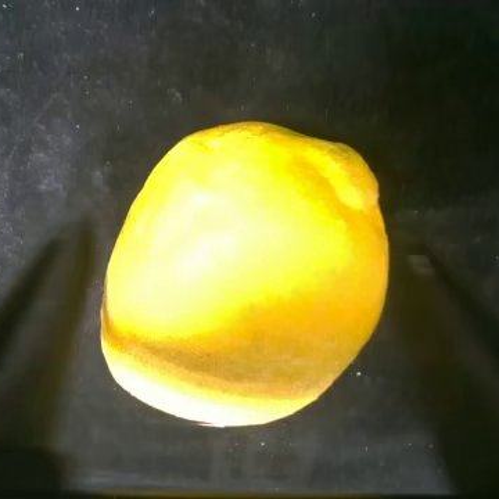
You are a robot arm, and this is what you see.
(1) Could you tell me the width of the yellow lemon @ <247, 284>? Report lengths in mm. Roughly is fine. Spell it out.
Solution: sixty millimetres
